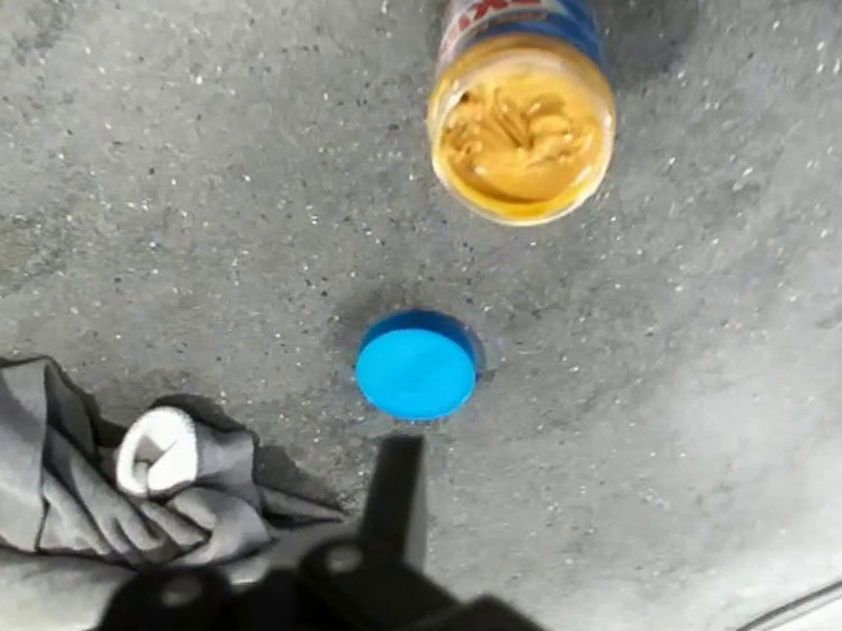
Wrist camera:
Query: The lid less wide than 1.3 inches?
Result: no
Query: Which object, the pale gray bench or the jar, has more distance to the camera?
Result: the pale gray bench
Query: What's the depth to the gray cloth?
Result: 22.7 inches
